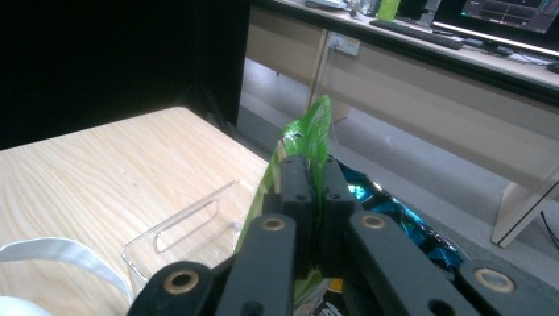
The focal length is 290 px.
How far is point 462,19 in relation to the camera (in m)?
1.410

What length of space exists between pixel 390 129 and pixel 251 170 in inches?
74.14

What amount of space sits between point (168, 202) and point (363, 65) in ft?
4.167

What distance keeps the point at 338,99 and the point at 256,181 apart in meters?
1.222

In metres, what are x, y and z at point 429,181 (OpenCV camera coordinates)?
(0.878, 0.130, 1.675)

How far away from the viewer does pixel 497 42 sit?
1.361 metres

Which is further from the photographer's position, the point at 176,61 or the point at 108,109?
the point at 176,61

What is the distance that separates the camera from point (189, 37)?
4.427ft

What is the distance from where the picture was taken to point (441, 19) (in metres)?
1.466

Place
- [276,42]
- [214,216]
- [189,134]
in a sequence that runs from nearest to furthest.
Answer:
[214,216] → [189,134] → [276,42]

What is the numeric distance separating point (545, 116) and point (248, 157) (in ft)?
3.940

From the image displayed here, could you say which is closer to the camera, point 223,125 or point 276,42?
point 223,125

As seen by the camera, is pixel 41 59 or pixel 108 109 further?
pixel 108 109

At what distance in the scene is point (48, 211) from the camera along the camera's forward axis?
0.362 metres

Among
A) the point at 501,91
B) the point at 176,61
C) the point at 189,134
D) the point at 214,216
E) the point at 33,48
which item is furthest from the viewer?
the point at 176,61

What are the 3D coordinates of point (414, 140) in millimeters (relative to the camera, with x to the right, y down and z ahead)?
(975, -135, 2063)

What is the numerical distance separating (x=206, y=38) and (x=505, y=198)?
177.8cm

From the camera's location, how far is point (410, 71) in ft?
4.240

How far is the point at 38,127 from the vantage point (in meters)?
1.067

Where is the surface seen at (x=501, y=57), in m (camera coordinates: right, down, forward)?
(1.016, -0.466, 1.300)

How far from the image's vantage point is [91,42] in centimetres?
107.0

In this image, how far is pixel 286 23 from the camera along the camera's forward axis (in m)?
1.570

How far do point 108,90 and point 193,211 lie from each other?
3.715 feet
